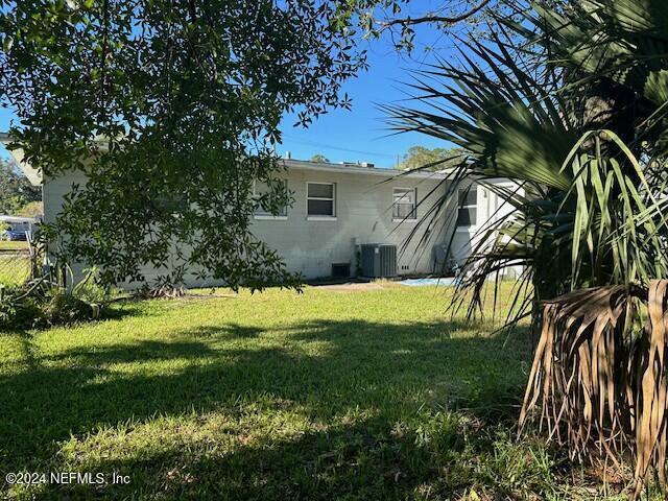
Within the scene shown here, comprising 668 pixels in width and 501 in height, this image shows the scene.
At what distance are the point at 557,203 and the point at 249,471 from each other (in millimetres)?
2418

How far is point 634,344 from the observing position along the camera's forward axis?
6.80 feet

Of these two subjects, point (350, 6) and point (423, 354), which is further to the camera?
point (423, 354)

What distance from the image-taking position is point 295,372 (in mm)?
5098

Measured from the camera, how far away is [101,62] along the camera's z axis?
8.36 ft

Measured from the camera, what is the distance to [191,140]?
2.55 m

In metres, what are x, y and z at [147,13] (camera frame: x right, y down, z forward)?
(-1.04, -1.33, 2.75)

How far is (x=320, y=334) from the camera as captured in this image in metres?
6.99

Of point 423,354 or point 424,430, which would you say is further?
point 423,354

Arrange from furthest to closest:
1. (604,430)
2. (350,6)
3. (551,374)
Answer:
(350,6) > (604,430) > (551,374)

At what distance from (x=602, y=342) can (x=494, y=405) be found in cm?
161

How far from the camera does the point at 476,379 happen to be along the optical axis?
4395mm

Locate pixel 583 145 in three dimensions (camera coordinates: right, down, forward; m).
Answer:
(1.42, -0.60, 2.79)

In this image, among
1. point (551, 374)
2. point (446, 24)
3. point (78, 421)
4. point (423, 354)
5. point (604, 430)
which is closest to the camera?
point (551, 374)

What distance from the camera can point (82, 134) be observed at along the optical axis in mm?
2258

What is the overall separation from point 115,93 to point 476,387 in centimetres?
311

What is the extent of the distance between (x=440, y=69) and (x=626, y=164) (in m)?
1.18

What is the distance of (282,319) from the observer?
802 cm

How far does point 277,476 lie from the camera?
2.95m

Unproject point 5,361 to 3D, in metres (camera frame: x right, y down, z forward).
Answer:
(-3.70, 1.25, 5.54)

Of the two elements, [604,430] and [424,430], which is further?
[424,430]

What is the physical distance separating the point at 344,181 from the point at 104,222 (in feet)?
38.6

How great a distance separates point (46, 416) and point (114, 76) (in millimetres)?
2863
